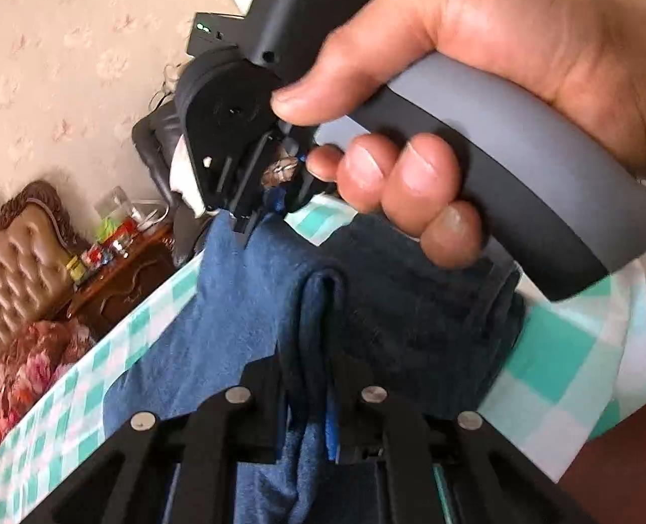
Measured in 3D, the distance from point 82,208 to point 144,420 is 1.638 m.
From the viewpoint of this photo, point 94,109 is 1.057 m away.
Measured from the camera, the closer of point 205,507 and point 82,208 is point 205,507.
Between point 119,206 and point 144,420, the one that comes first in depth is point 144,420.
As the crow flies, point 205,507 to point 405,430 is 0.047 m.
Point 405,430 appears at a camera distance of 0.064 m.
